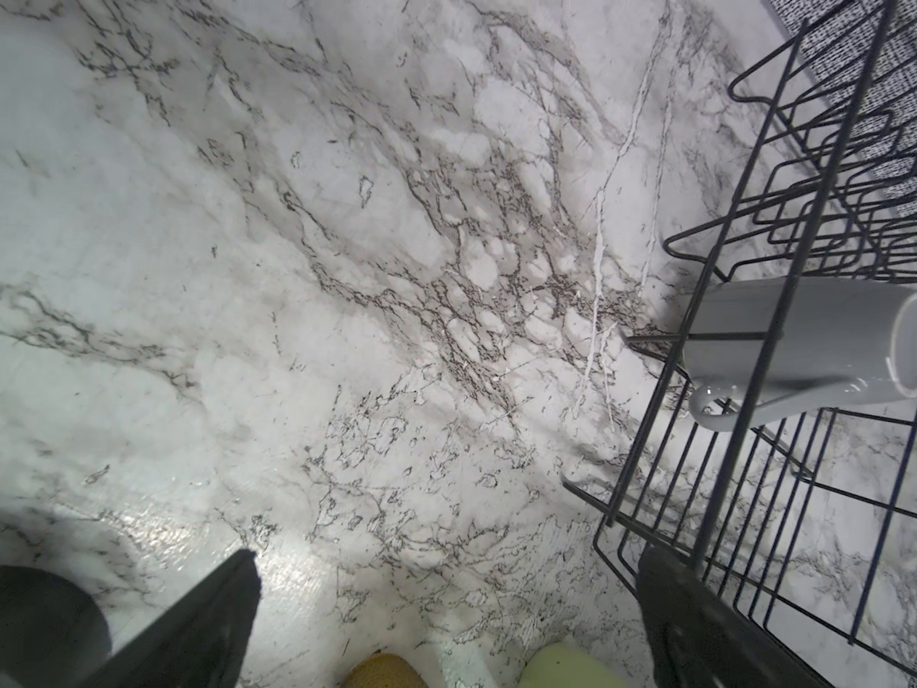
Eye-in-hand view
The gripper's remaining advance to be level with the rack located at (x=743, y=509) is 19 cm.
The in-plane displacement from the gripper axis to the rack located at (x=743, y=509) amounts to 28 cm to the right and 20 cm down.
